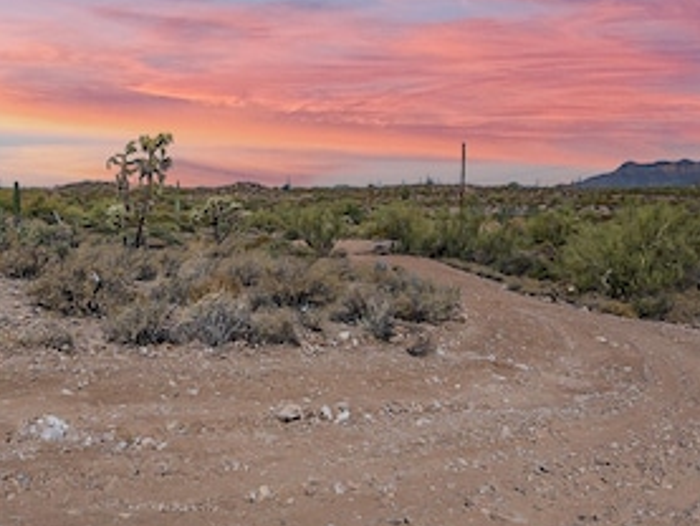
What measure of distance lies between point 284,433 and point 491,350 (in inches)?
231

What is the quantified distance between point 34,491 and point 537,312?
13053mm

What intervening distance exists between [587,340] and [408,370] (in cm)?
491

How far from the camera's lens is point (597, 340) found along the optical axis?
15.2 m

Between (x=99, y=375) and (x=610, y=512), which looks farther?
(x=99, y=375)

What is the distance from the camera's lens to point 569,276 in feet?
80.2

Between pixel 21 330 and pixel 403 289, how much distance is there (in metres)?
7.25

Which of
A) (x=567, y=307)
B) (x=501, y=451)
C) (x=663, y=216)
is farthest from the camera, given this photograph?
(x=663, y=216)

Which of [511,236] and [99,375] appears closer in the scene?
[99,375]

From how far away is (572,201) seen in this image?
2873 inches

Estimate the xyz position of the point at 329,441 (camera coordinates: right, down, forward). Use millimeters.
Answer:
(-199, 1605, 8162)

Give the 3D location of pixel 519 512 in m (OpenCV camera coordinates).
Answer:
(1.24, 1.84, 6.83)

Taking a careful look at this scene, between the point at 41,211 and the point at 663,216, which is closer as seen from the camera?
the point at 663,216

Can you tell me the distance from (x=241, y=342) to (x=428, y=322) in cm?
435

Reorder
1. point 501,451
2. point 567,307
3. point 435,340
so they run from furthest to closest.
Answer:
point 567,307
point 435,340
point 501,451

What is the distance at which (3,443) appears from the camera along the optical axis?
23.6 ft

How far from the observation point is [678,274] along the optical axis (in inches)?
894

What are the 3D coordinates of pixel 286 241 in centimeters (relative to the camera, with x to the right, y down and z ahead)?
(-228, -77, 3153)

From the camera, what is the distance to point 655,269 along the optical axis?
74.2 feet

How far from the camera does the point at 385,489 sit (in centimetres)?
704

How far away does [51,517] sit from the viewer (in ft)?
19.5

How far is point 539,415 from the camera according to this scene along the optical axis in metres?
9.84

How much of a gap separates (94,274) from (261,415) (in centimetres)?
670
